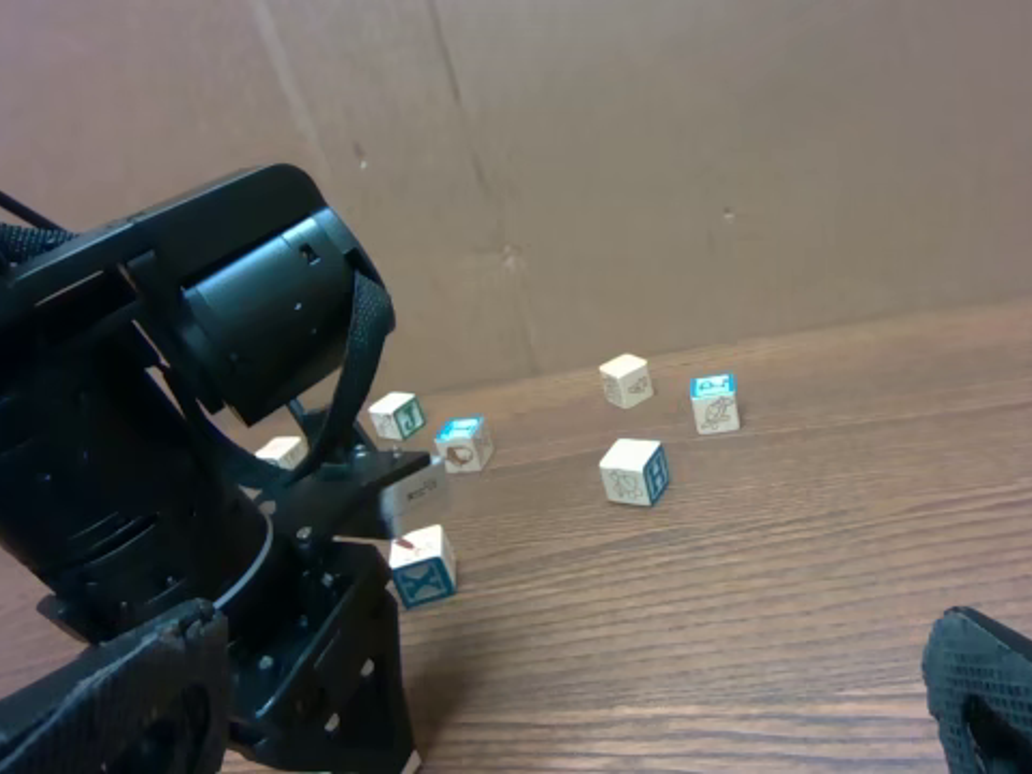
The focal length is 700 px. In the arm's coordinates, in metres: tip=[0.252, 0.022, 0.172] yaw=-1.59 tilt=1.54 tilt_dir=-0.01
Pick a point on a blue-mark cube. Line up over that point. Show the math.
Blue-mark cube: pixel (420, 551)
Where the gripper would land: below the image
Gap right in the image ≈ -0.141 m
Gap up in the image ≈ 0.241 m
Image right, in the arm's axes = (cos(yaw), sin(yaw)) = (cos(-1.59), sin(-1.59)) = (-0.019, -1.000)
Image up, in the arm's axes = (-sin(yaw), cos(yaw)) = (1.000, -0.019)
Move = gap right × image right + gap up × image up = -0.141 × (-0.019, -1.000) + 0.241 × (1.000, -0.019) = (0.244, 0.136) m
Target = tip + move = (0.252, 0.022) + (0.244, 0.136) = (0.496, 0.158) m
Distance to move = √(0.244² + 0.136²) = 0.279 m
Lined up already (within 0.02 m)? 0.279 ≥ 0.02, so no
